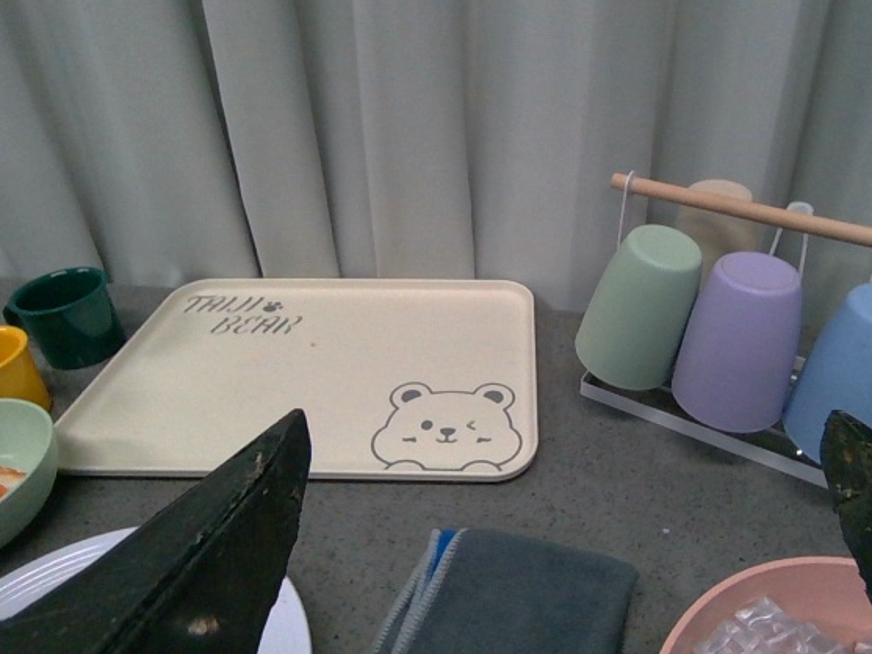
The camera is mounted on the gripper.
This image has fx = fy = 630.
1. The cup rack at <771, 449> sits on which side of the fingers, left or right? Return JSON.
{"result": "right"}
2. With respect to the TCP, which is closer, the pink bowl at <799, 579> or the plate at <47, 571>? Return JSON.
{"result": "pink bowl"}
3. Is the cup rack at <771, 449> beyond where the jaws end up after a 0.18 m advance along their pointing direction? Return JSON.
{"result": true}
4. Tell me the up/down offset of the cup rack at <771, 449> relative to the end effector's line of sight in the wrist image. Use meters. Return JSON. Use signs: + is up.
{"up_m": -0.261}
